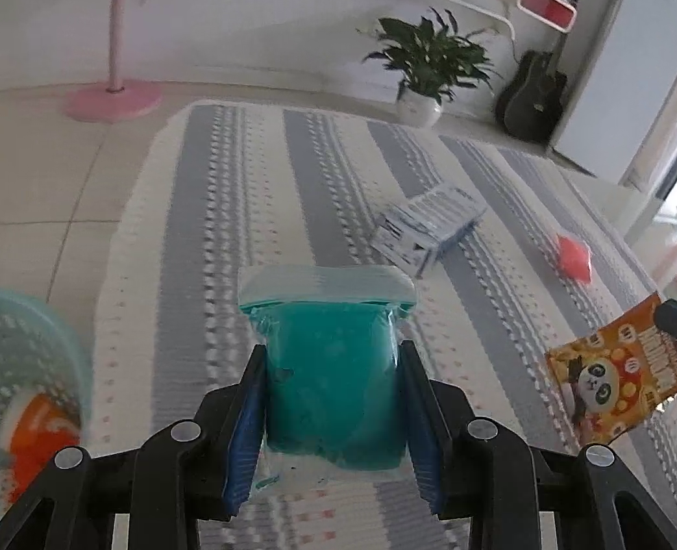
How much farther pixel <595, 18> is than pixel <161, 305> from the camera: 1299 mm.
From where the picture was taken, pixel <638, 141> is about 1630 mm away.
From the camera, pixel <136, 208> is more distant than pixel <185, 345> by 84 mm.
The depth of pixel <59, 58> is 1165 mm.
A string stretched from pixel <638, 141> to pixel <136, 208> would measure 2325 mm.
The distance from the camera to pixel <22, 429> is 294 mm.
